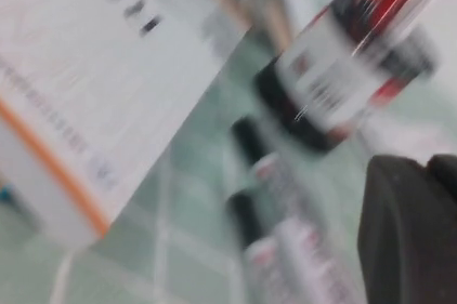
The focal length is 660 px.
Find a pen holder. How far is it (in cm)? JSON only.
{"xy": [326, 81], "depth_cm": 46.4}
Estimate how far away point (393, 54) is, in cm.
45.3
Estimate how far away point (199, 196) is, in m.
0.353
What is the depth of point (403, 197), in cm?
9.6
